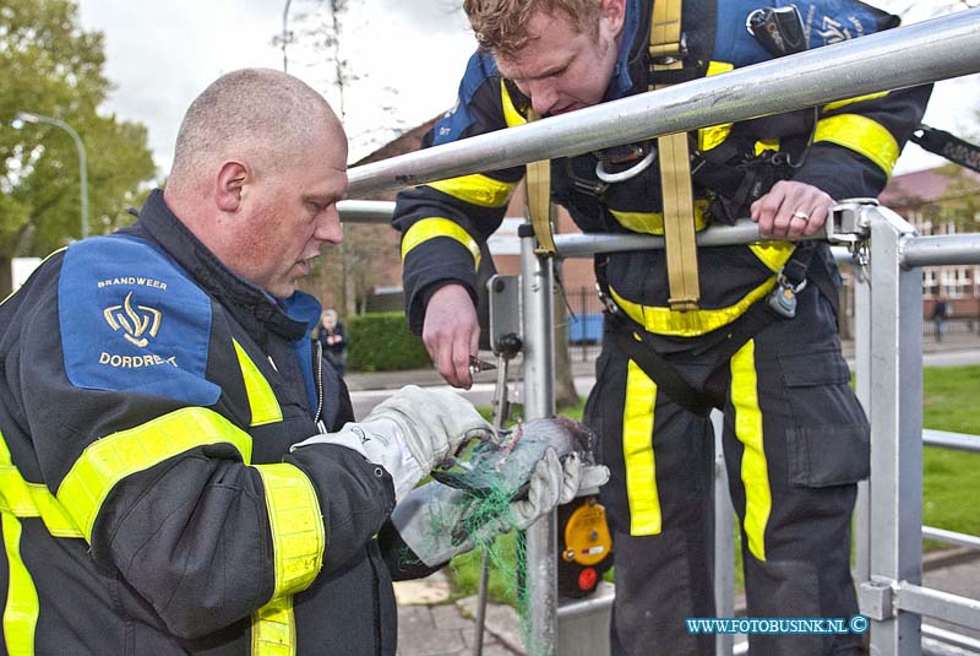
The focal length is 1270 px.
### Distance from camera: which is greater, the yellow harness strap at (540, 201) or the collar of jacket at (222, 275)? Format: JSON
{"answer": "yellow harness strap"}

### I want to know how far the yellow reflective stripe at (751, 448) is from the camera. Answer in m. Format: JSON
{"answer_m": 1.5}

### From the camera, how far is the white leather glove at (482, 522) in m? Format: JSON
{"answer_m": 1.4}

